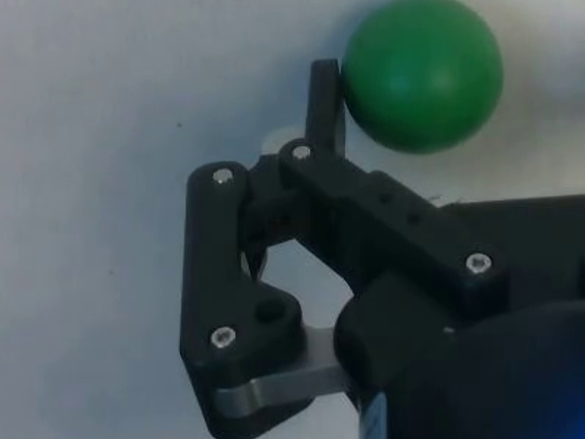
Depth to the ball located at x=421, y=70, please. around 22 cm
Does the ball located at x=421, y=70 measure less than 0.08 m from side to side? yep
